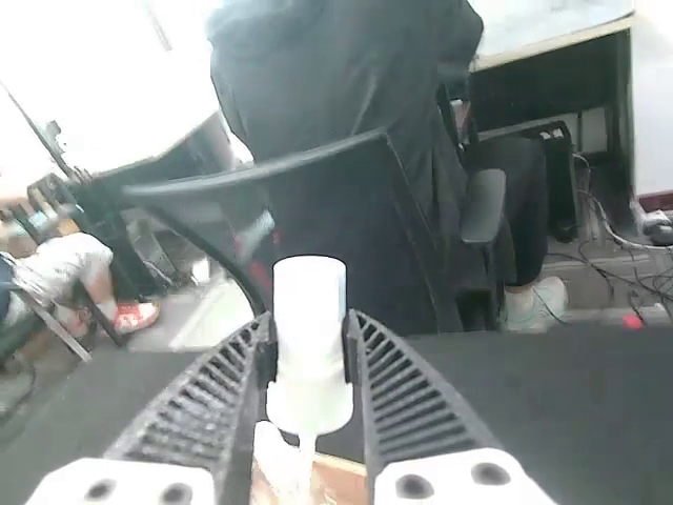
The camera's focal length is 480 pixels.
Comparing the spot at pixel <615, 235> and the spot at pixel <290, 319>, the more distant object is the spot at pixel <615, 235>.
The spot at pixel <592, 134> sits 1.64 m from the camera.
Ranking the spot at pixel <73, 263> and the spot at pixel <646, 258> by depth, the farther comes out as the spot at pixel <73, 263>.
